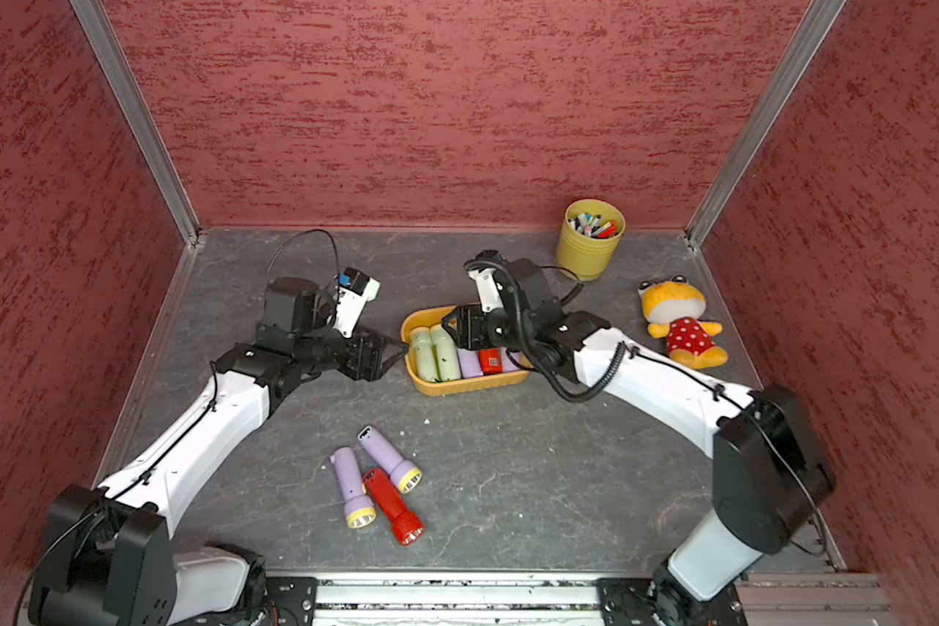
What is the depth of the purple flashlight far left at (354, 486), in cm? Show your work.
Opposite edges: (344, 445), (363, 527)
True size ≈ 12.8 cm
Apparent size = √((363 − 344)² + (527 − 445)²) = 84 px
Focal length ≈ 530 px
Distance = focal length × true size / apparent size = 530 × 12.8 / 84 = 80.8 cm
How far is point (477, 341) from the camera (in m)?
0.779
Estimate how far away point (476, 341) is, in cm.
77.7
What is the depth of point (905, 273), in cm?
73.7
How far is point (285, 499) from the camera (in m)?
0.857
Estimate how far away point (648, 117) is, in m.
1.032
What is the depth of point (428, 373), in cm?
95.8
